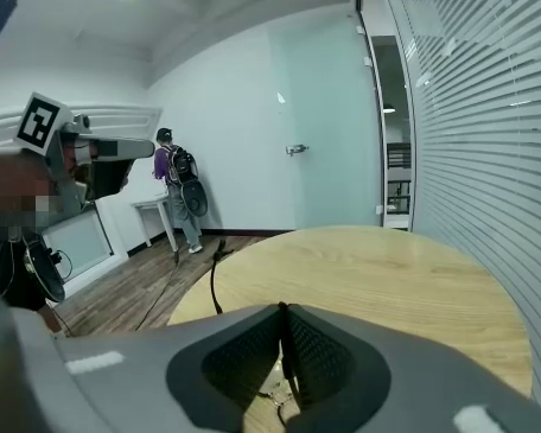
Input: Estimate, in the real 3D scene, the distance from pixel (307, 135) to pixel (141, 81). I need it in m. Round it.
Output: ~2.9 metres
Input: Tell me whether pixel (271, 67) is closer to the camera than pixel (166, 96).
Output: yep
Input: Which one is more in the foreground, pixel (226, 161) or pixel (345, 63)?
Output: pixel (345, 63)
Input: Tell me how far into the scene pixel (141, 81) sits, measured from the camera. I need it in m. Round it.
Output: ~2.2 metres
Input: How much distance separates the camera from pixel (439, 246)? I need it in m. Round it.
Output: ~0.3 metres
Input: Quick one: depth of pixel (307, 135)? I need it in m. Round it.
Output: ~1.6 metres
